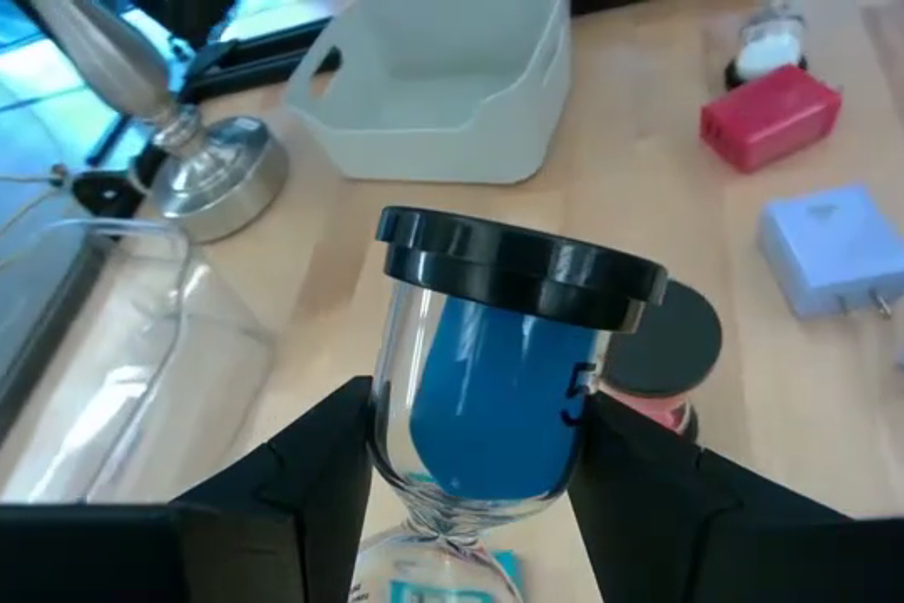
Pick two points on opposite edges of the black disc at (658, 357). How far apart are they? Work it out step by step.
True span: about 4.3 cm
Edges: (623, 390), (712, 307)
Apparent span = sqrt((712 - 623)^2 + (390 - 307)^2) = 122 px
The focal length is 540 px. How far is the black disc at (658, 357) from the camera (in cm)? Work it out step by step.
Depth = focal length * true span / apparent span = 540 * 4.3 / 122 = 19.0 cm
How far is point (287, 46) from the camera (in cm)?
60.4
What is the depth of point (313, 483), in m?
0.064
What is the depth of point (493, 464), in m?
0.082
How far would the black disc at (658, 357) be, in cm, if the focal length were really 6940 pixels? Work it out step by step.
Depth = focal length * true span / apparent span = 6940 * 4.3 / 122 = 244.6 cm
